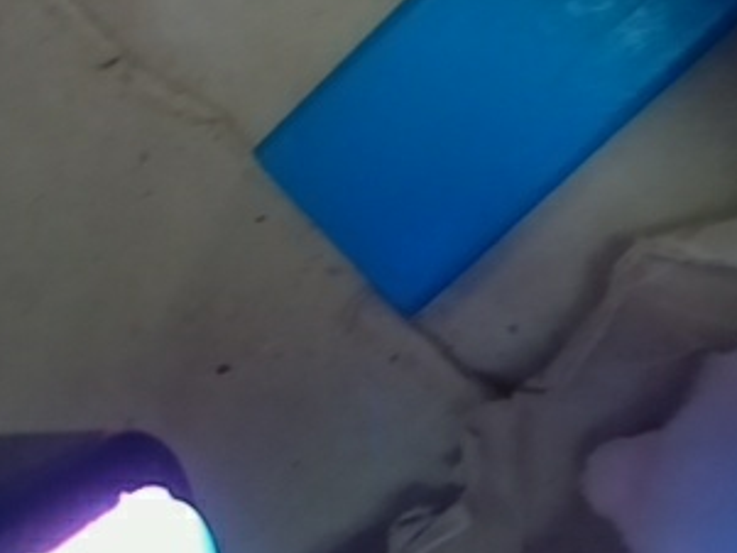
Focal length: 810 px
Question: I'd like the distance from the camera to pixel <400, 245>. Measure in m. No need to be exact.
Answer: Looks like 0.11 m.

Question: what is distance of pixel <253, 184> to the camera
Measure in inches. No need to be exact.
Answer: Maybe 5 in.

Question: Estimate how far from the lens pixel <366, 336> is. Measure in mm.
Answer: Close to 123 mm.

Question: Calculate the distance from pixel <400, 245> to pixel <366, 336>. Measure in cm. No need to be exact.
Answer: 2 cm or so.

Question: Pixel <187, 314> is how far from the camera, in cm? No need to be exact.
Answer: Estimated at 13 cm.

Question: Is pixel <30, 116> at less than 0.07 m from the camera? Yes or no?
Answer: no

